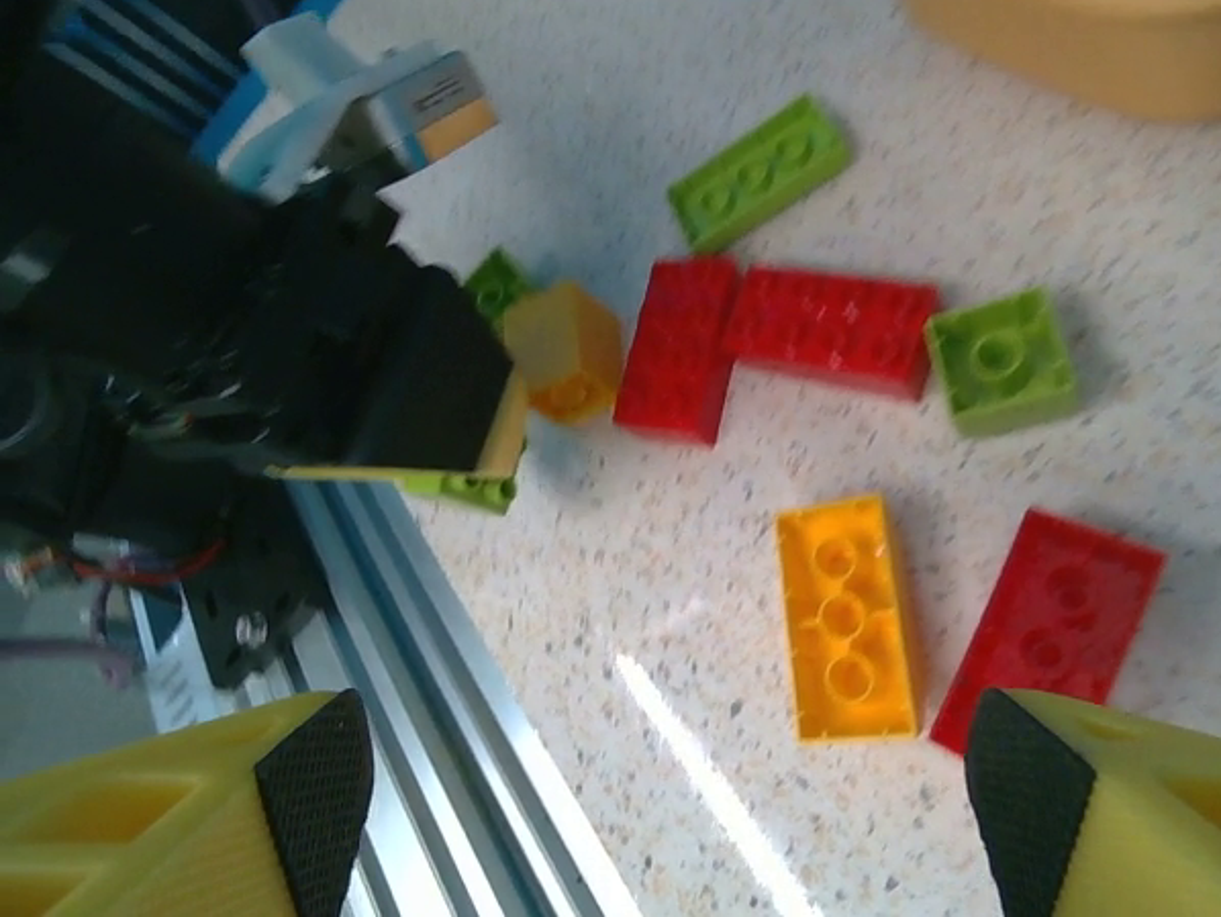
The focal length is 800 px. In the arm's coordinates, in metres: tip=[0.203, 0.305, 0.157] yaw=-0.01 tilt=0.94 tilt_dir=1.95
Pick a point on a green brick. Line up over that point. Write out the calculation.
Green brick: at (797, 152)
Where the gripper would land: (910, 743)
Offset right in the picture ≈ -0.017 m
Offset up in the picture ≈ 0.197 m
Picture right, in the arm's axes = (cos(yaw), sin(yaw)) = (cos(-0.01), sin(-0.01)) = (1.000, -0.010)
Picture up, in the arm's axes = (-sin(yaw), cos(yaw)) = (0.010, 1.000)
Move = offset right · picture right + offset up · picture up = -0.017 · (1.000, -0.010) + 0.197 · (0.010, 1.000) = (-0.015, 0.197) m
New position = tip + move = (0.203, 0.305) + (-0.015, 0.197) = (0.188, 0.502) m
Distance to move = √((-0.015)² + 0.197²) = 0.198 m
Lined up before the move (within 0.02 m)? 0.198 ≥ 0.02, so no
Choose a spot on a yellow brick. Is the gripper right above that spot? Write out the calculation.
Yellow brick: at (854, 656)
Where the gripper would land: (910, 743)
Offset right in the picture ≈ -0.012 m
Offset up in the picture ≈ 0.022 m
Picture right, in the arm's axes = (cos(yaw), sin(yaw)) = (cos(-0.01), sin(-0.01)) = (1.000, -0.010)
Picture up, in the arm's axes = (-sin(yaw), cos(yaw)) = (0.010, 1.000)
Move = offset right · picture right + offset up · picture up = -0.012 · (1.000, -0.010) + 0.022 · (0.010, 1.000) = (-0.012, 0.022) m
New position = tip + move = (0.203, 0.305) + (-0.012, 0.022) = (0.191, 0.327) m
Distance to move = √((-0.012)² + 0.022²) = 0.025 m
Lined up (within 0.02 m)? 0.025 ≥ 0.02, so no
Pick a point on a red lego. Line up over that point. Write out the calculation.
Red lego: at (1058, 621)
Where the gripper would land: (910, 743)
Offset right in the picture ≈ 0.039 m
Offset up in the picture ≈ 0.026 m
Picture right, in the arm's axes = (cos(yaw), sin(yaw)) = (cos(-0.01), sin(-0.01)) = (1.000, -0.010)
Picture up, in the arm's axes = (-sin(yaw), cos(yaw)) = (0.010, 1.000)
Move = offset right · picture right + offset up · picture up = 0.039 · (1.000, -0.010) + 0.026 · (0.010, 1.000) = (0.039, 0.026) m
New position = tip + move = (0.203, 0.305) + (0.039, 0.026) = (0.242, 0.331) m
Distance to move = √(0.039² + 0.026²) = 0.047 m
Lined up before the move (within 0.02 m)? 0.047 ≥ 0.02, so no
